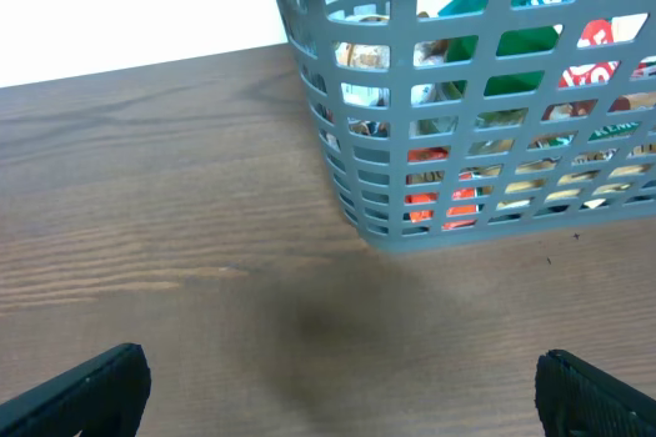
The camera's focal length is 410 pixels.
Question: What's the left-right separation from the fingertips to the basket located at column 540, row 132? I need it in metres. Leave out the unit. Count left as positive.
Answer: -0.110

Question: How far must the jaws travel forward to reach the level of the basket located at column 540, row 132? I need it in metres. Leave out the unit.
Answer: 0.151

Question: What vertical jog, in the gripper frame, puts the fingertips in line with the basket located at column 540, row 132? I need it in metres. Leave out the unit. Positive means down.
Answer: -0.020

